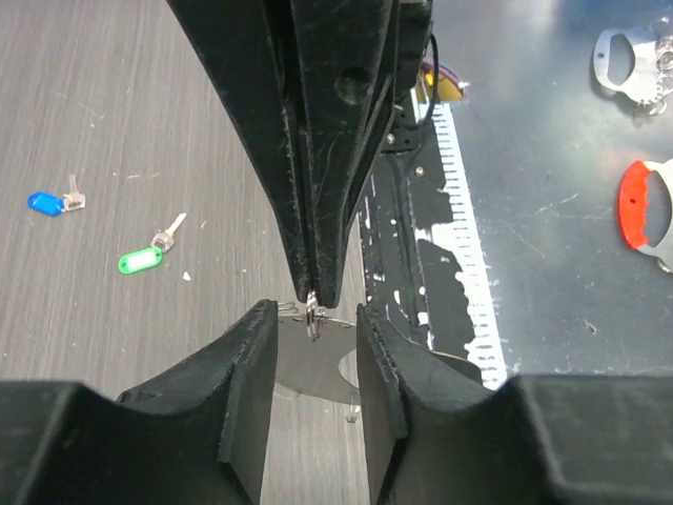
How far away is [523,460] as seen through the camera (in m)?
0.038

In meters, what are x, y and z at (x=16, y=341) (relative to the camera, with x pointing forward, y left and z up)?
(0.455, 0.332, -0.092)

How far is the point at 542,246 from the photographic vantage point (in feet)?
1.634

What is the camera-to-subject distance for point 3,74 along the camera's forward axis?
0.611 meters

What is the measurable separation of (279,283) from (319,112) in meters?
0.380

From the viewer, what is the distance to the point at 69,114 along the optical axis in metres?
0.581

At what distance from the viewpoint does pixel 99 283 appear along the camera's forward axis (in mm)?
482

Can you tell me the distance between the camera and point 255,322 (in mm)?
119

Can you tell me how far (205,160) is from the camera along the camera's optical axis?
549mm

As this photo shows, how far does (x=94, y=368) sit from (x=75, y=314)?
0.066 metres

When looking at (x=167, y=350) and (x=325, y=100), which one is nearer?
(x=325, y=100)

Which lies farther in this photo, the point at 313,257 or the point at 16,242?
the point at 16,242

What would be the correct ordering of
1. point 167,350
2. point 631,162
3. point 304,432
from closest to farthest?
1. point 304,432
2. point 167,350
3. point 631,162

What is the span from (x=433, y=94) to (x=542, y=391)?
0.602m

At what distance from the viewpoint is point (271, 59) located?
10.3 centimetres

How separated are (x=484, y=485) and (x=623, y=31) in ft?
2.532

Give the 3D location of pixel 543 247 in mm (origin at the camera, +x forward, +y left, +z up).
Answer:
(497, -223, 5)
